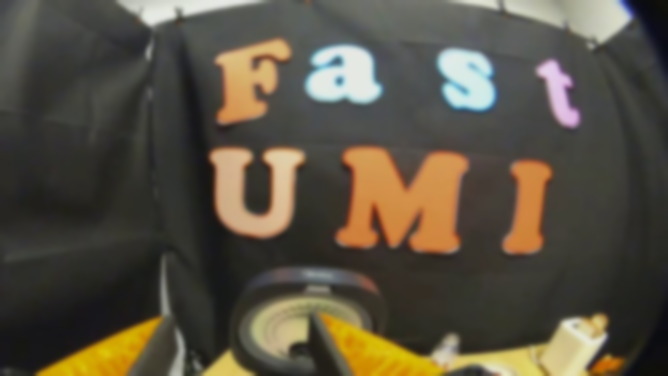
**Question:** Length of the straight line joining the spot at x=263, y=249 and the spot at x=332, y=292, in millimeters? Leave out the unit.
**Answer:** 571

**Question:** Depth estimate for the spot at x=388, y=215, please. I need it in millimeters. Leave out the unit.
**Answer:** 829

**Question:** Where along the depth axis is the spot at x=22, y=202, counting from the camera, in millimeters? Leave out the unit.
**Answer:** 387

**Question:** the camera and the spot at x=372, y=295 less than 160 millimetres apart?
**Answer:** Nope

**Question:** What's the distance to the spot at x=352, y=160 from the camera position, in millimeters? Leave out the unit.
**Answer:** 841

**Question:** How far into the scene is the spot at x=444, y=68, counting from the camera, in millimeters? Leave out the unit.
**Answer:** 839

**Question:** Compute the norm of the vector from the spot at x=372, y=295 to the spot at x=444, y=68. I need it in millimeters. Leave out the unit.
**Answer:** 806

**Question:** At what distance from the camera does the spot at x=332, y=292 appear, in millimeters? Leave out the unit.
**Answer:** 359

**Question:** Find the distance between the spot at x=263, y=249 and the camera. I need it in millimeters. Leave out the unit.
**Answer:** 883

